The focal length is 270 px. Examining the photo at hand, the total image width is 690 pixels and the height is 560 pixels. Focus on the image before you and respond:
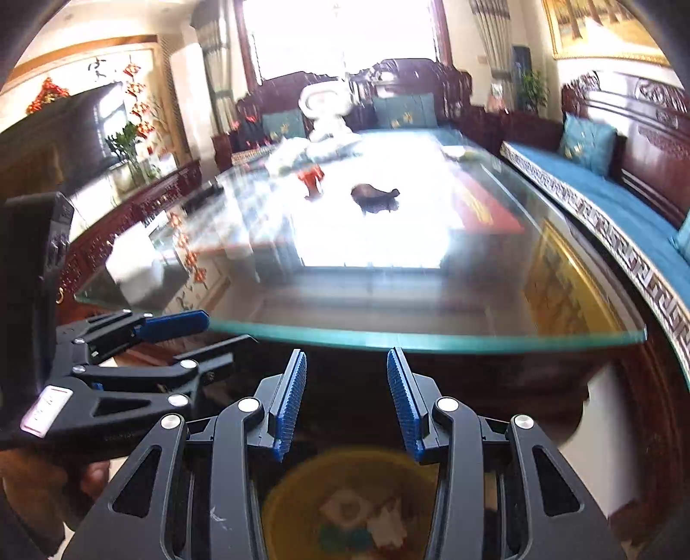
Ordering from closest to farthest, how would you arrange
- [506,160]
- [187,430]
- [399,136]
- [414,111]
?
1. [187,430]
2. [399,136]
3. [506,160]
4. [414,111]

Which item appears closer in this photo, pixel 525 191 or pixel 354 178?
pixel 525 191

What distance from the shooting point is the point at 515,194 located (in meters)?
0.407

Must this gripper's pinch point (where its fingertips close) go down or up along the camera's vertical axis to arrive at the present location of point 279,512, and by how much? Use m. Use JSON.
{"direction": "down", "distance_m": 0.307}

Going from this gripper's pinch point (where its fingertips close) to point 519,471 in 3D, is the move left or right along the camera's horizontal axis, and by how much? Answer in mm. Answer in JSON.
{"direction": "right", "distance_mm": 43}

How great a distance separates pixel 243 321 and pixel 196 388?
15.1 cm

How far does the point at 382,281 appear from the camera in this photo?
0.259 meters

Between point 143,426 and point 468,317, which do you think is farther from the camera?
point 468,317

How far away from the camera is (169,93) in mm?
1712

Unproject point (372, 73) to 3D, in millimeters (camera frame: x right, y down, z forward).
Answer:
(252, -1884, 1729)

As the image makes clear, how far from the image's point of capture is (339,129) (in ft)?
3.667

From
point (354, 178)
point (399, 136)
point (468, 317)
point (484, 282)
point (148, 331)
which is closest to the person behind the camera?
point (148, 331)

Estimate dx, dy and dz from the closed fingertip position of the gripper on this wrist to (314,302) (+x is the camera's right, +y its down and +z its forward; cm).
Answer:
(-2.9, -2.4, 12.1)

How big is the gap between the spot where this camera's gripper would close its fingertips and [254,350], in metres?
0.054

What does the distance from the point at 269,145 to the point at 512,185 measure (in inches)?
82.66

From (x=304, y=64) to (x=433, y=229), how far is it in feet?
8.694

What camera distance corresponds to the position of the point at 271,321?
23.8 centimetres

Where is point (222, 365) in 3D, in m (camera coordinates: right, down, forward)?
(-0.060, 0.038, 0.117)

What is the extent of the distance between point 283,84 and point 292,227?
7.859 feet

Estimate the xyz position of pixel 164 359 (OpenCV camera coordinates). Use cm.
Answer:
(-32.1, 12.7, 38.4)

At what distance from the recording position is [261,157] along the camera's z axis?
1.018 m

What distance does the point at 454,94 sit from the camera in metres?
1.647

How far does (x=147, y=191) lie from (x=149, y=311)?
5.552ft

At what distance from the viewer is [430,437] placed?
0.064 metres

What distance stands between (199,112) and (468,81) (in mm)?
2505

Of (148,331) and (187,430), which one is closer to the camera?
(187,430)

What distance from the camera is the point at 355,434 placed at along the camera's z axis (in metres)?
0.342
